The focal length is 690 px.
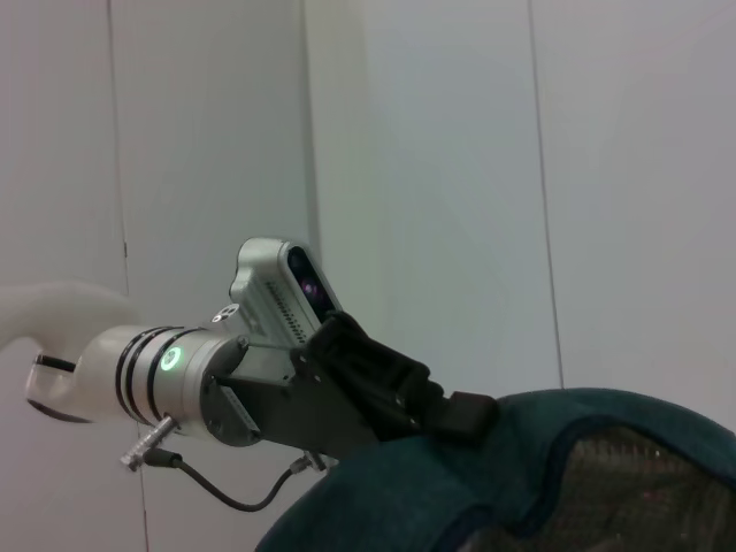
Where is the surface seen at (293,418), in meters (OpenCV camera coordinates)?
(-0.046, 0.078, 0.393)

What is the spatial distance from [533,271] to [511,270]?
3.6 centimetres

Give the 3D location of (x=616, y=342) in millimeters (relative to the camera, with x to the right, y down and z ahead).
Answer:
(203, 53, 591)

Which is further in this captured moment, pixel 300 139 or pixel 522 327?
pixel 300 139

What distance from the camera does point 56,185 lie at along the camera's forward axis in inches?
52.31

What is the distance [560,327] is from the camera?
25.75 inches

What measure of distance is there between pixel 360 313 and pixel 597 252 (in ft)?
1.86

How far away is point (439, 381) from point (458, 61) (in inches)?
15.19

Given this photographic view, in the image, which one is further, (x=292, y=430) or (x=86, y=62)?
(x=86, y=62)

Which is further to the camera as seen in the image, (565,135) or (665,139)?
(565,135)

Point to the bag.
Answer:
[392,505]

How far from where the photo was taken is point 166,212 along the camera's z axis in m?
1.37

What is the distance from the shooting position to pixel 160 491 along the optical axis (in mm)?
1365

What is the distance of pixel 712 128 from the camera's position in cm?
48.7

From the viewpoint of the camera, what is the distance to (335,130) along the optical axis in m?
1.18

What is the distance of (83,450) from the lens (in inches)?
52.43

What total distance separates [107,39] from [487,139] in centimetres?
94.3

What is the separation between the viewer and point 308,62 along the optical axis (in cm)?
130.1
